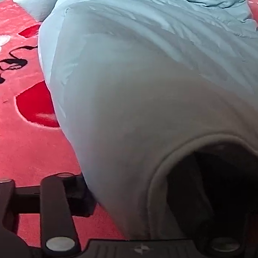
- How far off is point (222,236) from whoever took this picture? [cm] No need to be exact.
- 7 centimetres.
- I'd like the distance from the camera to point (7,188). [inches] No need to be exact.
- 4 inches.
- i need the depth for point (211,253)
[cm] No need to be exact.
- 6 centimetres.
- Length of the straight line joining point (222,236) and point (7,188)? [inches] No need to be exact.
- 3 inches.
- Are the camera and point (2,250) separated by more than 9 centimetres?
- No.
